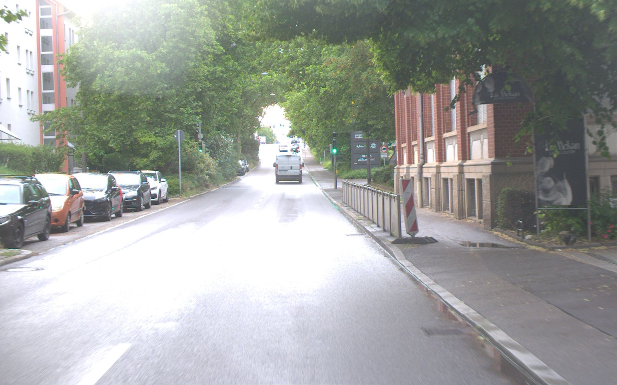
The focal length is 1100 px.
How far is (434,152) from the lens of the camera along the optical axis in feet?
119

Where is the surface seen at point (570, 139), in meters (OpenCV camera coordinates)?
(4.33, -0.80, 18.07)

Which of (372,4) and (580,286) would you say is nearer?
(580,286)

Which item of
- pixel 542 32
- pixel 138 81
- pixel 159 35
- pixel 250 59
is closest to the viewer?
pixel 542 32

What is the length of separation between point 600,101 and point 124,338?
36.8 feet

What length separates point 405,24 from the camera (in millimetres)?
17992

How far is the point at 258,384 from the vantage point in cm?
822

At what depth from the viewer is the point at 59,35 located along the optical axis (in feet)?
253

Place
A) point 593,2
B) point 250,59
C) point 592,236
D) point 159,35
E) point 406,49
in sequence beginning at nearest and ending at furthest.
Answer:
point 593,2, point 592,236, point 406,49, point 159,35, point 250,59

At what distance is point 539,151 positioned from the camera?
2032 cm

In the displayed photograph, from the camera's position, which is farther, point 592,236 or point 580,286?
point 592,236

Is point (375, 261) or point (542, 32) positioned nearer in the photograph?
point (542, 32)

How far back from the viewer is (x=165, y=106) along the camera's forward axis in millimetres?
54583

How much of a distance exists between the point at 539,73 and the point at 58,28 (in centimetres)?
6102

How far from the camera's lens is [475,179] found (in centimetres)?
2731

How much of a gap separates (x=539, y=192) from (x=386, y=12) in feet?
19.2

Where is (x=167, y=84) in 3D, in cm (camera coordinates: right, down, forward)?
(-659, -490, 5217)

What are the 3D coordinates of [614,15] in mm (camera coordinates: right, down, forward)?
(4154, -2316, 14852)

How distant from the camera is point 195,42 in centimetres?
5257

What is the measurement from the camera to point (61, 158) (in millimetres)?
61463

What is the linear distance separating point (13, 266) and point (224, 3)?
131ft

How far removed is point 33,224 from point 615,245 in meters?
12.2

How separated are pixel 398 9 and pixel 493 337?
27.2 ft
